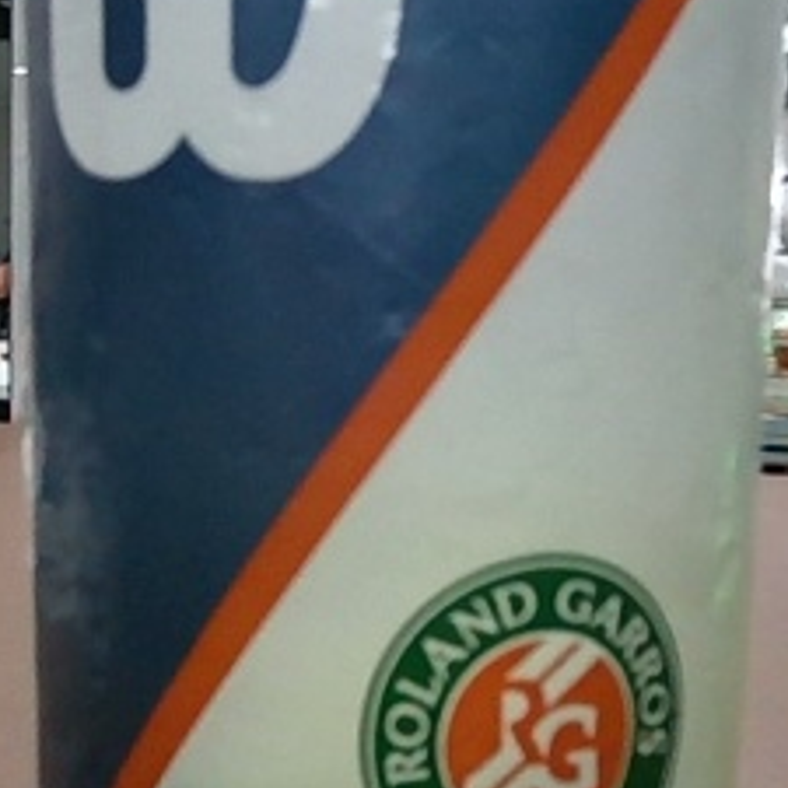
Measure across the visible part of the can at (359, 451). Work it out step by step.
True size ≈ 6.4 cm
Edges: (26, 451), (754, 451)
Apparent size = 754 − 26 = 728 px
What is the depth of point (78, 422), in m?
0.113
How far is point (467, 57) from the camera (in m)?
0.099
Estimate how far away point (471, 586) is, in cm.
10.6
